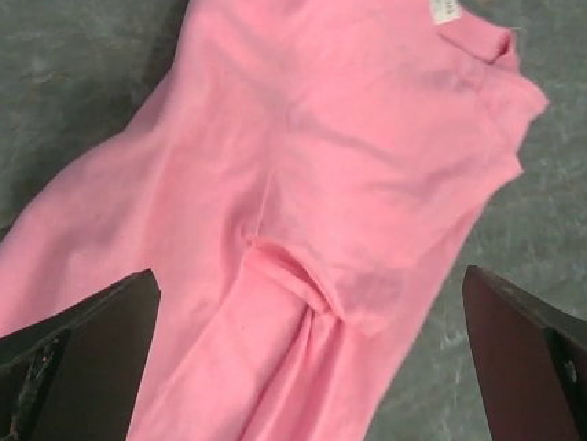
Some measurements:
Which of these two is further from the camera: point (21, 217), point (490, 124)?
point (490, 124)
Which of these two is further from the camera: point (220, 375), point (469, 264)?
point (469, 264)
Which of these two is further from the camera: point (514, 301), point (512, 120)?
point (512, 120)
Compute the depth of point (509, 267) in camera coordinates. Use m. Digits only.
0.419
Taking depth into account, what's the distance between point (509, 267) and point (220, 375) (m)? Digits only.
0.249
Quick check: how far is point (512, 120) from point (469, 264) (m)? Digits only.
0.109
